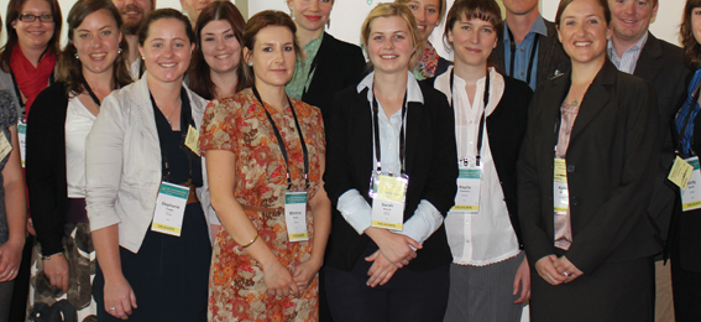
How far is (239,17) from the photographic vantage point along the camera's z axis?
2456mm

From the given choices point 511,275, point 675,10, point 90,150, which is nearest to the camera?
point 90,150

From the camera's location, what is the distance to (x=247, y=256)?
6.84ft

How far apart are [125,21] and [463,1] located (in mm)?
1558

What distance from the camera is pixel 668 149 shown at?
2767mm

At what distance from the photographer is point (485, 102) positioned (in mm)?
2552

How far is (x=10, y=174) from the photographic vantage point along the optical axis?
2.33 m

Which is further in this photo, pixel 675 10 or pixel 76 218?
pixel 675 10

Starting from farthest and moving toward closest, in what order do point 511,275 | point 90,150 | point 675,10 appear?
point 675,10 > point 511,275 > point 90,150

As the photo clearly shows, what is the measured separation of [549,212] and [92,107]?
1813mm

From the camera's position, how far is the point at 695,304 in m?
2.65

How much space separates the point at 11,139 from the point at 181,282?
961mm

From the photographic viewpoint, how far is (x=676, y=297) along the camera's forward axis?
273 centimetres

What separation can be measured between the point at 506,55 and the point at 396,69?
0.94 m

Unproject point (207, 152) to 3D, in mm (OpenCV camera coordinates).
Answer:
(-493, -28, 2105)

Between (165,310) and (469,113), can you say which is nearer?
(165,310)

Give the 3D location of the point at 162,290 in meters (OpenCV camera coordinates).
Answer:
(-0.64, 0.44, 2.08)

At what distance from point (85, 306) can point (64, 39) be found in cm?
283

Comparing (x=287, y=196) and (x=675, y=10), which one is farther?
(x=675, y=10)

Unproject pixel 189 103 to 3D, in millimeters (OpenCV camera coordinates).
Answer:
(-600, -215, 2281)

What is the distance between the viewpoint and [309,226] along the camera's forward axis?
224 cm

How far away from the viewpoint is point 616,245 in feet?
7.76

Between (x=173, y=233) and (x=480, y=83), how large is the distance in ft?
4.45
